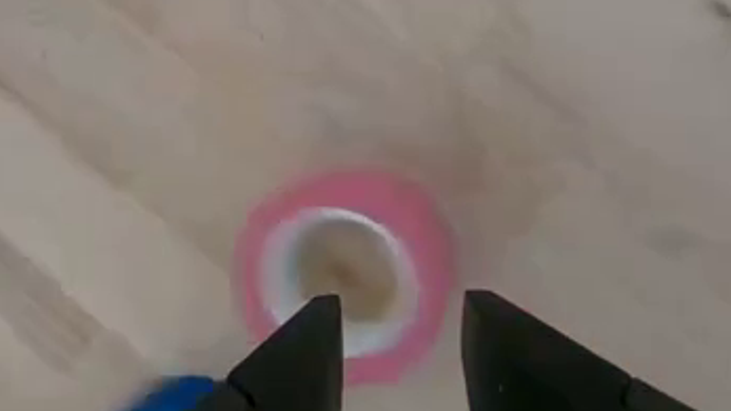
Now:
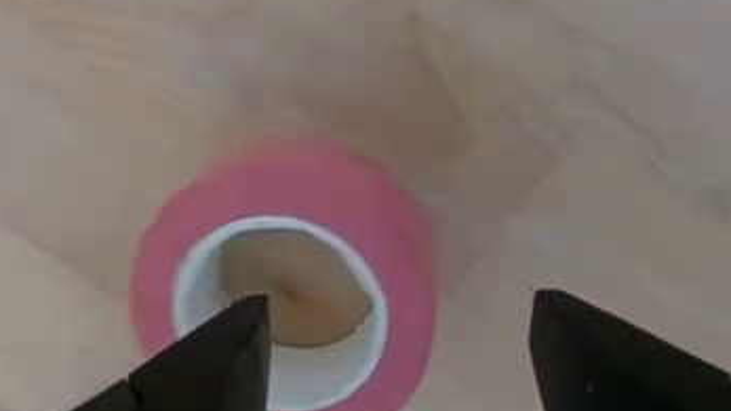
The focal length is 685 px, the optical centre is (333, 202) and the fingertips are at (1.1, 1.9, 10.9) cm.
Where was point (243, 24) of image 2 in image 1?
[339, 84]
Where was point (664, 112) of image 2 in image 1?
[632, 172]
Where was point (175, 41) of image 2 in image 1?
[291, 90]
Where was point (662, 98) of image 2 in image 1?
[631, 162]
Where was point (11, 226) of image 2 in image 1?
[155, 207]
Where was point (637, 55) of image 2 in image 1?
[614, 131]
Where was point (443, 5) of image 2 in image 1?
[479, 82]
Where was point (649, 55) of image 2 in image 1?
[623, 132]
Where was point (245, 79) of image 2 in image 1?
[337, 121]
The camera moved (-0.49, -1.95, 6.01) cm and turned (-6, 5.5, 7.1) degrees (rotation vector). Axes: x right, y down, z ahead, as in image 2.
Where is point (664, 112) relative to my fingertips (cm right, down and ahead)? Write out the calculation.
Match in image 1: (632, 172)
Lens distortion: small
Corrected for the turn = (632, 172) rotated by (6, -5.5, -7.1) degrees = (550, 70)
Shift in x = 550 − 664 = -114 px
Pixels from centre = 550 − 333 = 217 px
Depth = (focal length × move right − pixels from centre × move ahead) / shift = (685 × (-0.49) − 217 × 6.01) / (-114) = (-335.65 − 1304.17) / (-114) = -1639.82 / (-114) = 14.4 cm
Right of the camera = (x − centre x) × depth / focal length = (664 − 333) × 14.4 / 685 = 7.0 cm
Down from the camera = (y − centre y) × depth / focal length = (112 − 202) × 14.4 / 685 = -1.9 cm
From the fingertips = (right, down, depth) − fingertips = (7.0, -1.9, 14.4) − (1.1, 1.9, 10.9) = (5.9, -3.8, 3.5) cm
Would the fingertips close on that exact spot? no
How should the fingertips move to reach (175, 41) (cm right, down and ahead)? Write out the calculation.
Match in image 1: (291, 90)
Lens distortion: small
Corrected for the turn = (291, 90) rotated by (6, -5.5, -7.1) degrees = (204, 24)
Shift in x = 204 − 175 = 29 px
Pixels from centre = 204 − 333 = -129 px
Depth = (focal length × move right − pixels from centre × move ahead) / shift = (685 × (-0.49) − (-129) × 6.01) / 29 = (-335.65 − (-775.29)) / 29 = 439.64 / 29 = 15.2 cm
Right of the camera = (x − centre x) × depth / focal length = (175 − 333) × 15.2 / 685 = -3.5 cm
Down from the camera = (y − centre y) × depth / focal length = (41 − 202) × 15.2 / 685 = -3.6 cm
From the fingertips = (right, down, depth) − fingertips = (-3.5, -3.6, 15.2) − (1.1, 1.9, 10.9) = (-4.6, -5.5, 4.3) cm
Would the fingertips close on that exact spot? no
